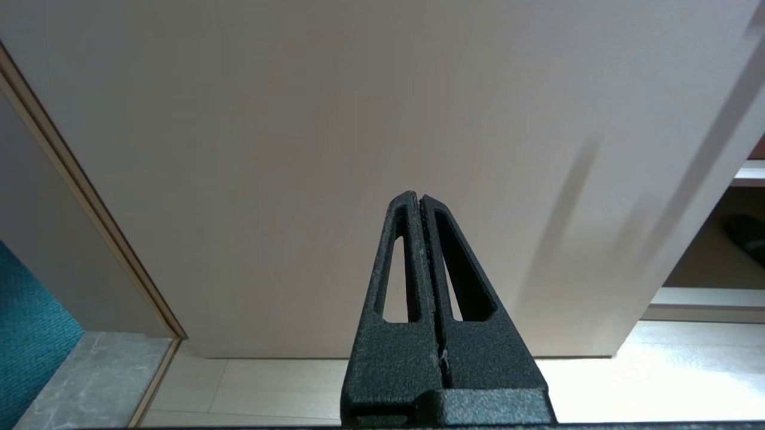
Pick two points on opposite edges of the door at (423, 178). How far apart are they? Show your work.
Physical size ≈ 93.2 cm
Edge pixels: (90, 178), (730, 178)
Size in pixels = 730 - 90 = 640 px
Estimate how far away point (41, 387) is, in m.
0.901
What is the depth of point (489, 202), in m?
0.590
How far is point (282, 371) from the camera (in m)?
0.862
